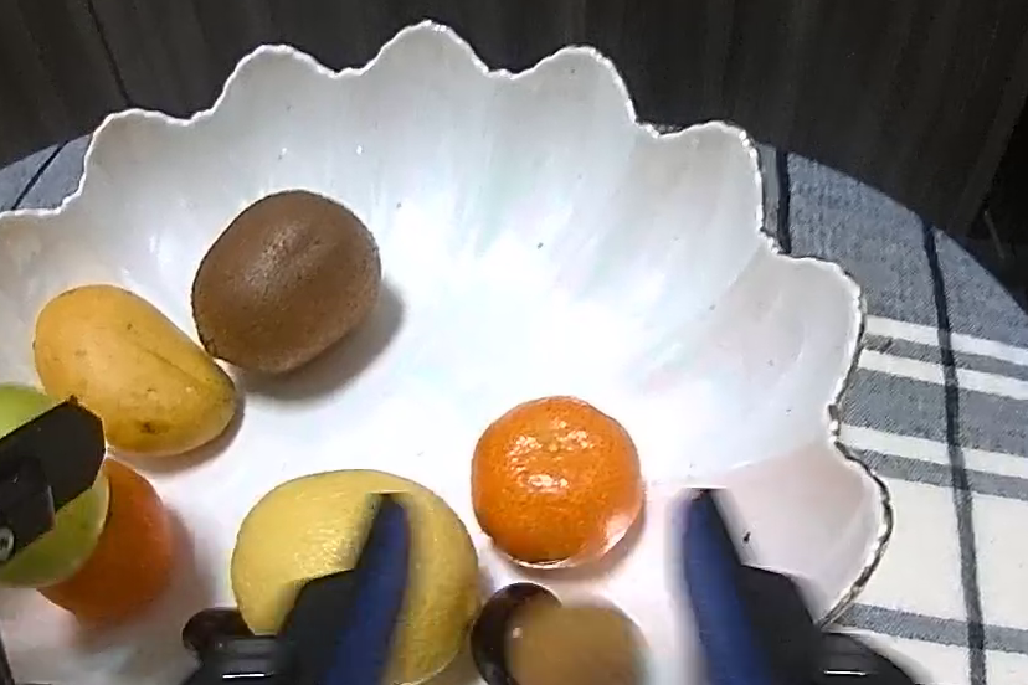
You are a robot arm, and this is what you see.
If a scanner read this picture from top to bottom, which of the kiwi or the tangerine near x=555, y=478 would get scanned last?
The tangerine.
In standard image pixel coordinates, would the check x(the tangerine near x=555, y=478) > x(the mango) pass?
Yes.
If the tangerine near x=555, y=478 should be pushed away from the mango, do the fingers go on its left or right side in the camera image?
Left.
Quick one: tapping the small brown fruit near x=576, y=658 to move it nearer the kiwi. right or left side, as seen in the image?
Right.
If one person said the small brown fruit near x=576, y=658 is left of the kiwi and another said the kiwi is left of the small brown fruit near x=576, y=658, which claim would be right, the second claim or the first claim?
The second claim.
